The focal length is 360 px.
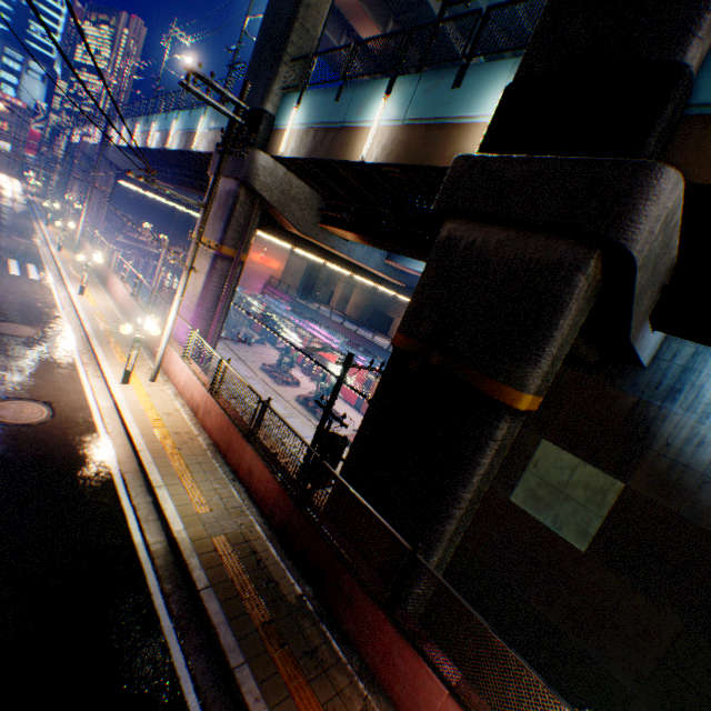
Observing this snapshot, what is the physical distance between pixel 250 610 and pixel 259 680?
1.06 m

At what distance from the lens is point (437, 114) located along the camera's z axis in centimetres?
944

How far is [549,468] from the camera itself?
1435cm

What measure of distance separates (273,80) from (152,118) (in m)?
19.9

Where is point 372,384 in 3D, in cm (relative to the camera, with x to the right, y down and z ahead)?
(175, 299, 3612)

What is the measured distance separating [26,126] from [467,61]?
88672mm

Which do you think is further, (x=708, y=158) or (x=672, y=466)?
(x=672, y=466)

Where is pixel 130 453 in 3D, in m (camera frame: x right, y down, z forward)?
(-5.57, 2.44, 8.80)

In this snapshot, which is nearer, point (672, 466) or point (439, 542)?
point (439, 542)

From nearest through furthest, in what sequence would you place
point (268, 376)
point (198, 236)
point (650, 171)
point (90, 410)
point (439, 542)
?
point (650, 171) < point (439, 542) < point (90, 410) < point (198, 236) < point (268, 376)

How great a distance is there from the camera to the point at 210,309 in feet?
54.3

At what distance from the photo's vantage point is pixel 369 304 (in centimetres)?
6594

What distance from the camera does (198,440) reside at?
10.1 m

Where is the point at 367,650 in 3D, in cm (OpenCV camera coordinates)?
(20, 495, 596)

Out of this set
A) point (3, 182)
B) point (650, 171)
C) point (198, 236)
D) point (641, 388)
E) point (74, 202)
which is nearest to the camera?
point (650, 171)

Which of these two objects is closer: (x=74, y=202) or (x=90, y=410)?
(x=90, y=410)

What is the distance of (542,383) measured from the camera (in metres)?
7.02

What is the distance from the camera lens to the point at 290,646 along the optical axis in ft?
18.9

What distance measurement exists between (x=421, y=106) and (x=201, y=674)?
13059 mm

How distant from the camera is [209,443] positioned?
33.3 feet

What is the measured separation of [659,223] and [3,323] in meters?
18.6

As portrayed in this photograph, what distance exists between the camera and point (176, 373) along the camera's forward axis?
41.6ft

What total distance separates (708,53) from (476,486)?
849 cm
